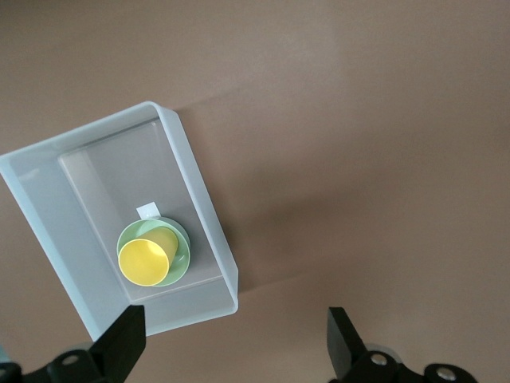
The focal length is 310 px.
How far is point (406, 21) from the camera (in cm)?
44.1
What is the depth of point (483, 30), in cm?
43.9
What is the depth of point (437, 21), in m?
0.44
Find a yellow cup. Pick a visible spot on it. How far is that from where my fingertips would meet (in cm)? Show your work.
Where the fingertips would meet: at (238, 311), depth ~ 16.4 cm
Yellow cup: at (146, 258), depth ~ 45.7 cm
Ahead = object depth - fingertip depth = 45.7 - 16.4 = 29.3 cm
Right of the fingertips ~ -15.5 cm
Down from the fingertips ~ 3.3 cm
Total distance = sqrt(ahead**2 + right**2 + down**2) = sqrt(29.3**2 + (-15.5)**2 + 3.3**2) = 33.3 cm
